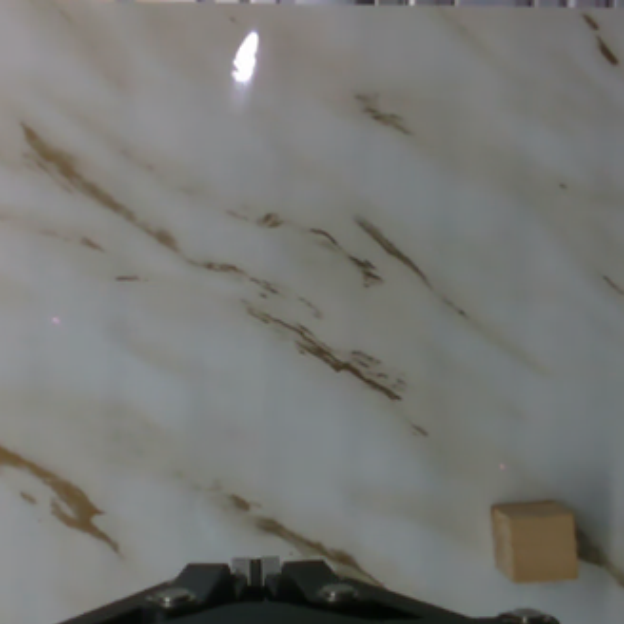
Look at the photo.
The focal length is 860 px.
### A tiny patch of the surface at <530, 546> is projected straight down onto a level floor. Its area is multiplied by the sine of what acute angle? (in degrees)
About 85 degrees

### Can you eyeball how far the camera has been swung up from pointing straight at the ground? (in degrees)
About 4 degrees

